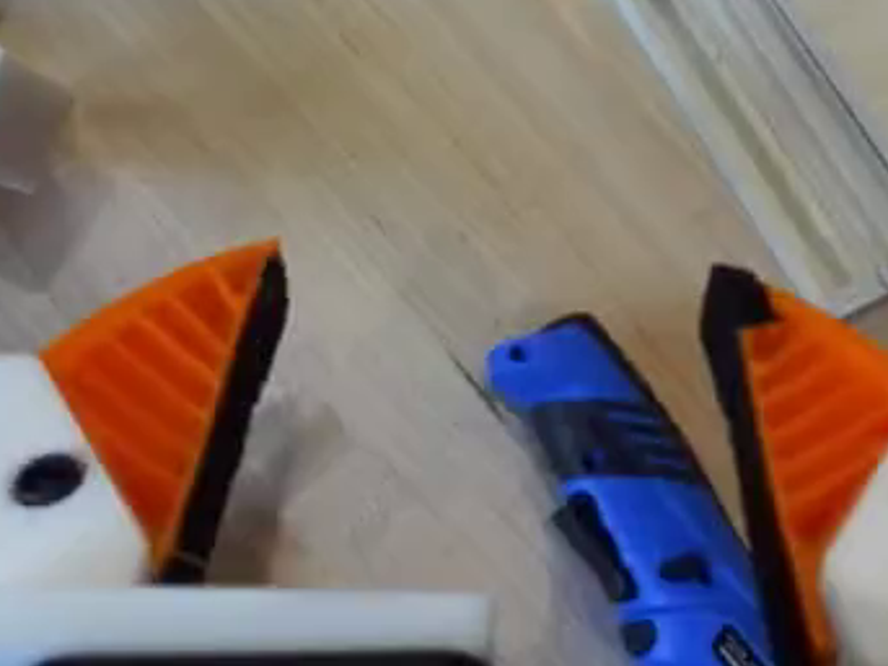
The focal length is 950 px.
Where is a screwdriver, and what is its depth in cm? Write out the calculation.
Pixel: (643, 519)
Endpoints: (582, 562), (710, 487)
Apparent size = √((710 − 582)² + (562 − 487)²) = 148 px
Actual size ≈ 4.7 cm
Depth = focal length × actual size ÷ apparent size = 950 × 4.7 ÷ 148 = 30.2 cm
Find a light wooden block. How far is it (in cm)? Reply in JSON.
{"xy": [832, 66], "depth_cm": 37.3}
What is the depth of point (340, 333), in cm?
33.0
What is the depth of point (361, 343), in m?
0.331
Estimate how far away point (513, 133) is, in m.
0.380
